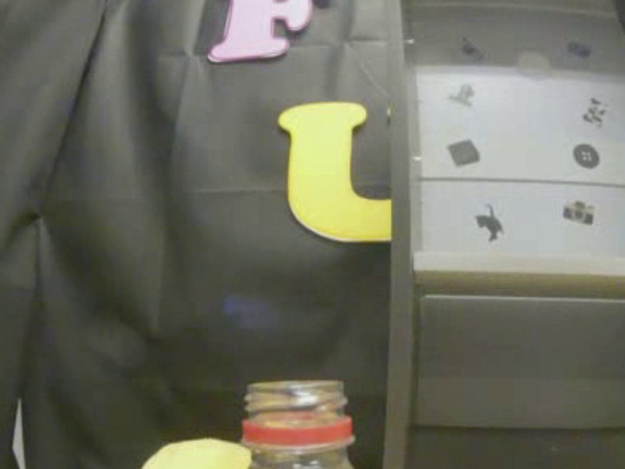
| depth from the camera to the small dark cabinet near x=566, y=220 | 64.4 centimeters |
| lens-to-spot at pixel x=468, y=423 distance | 59.0 centimeters |
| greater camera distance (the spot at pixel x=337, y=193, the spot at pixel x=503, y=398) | The spot at pixel x=337, y=193 |
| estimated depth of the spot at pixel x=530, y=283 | 43.1 centimeters |
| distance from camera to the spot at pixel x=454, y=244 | 67.1 centimeters |
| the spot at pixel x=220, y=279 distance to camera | 89.9 centimeters |
